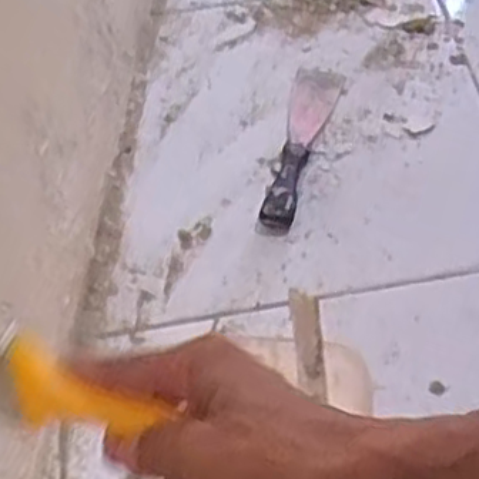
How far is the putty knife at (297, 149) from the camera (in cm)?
82.9
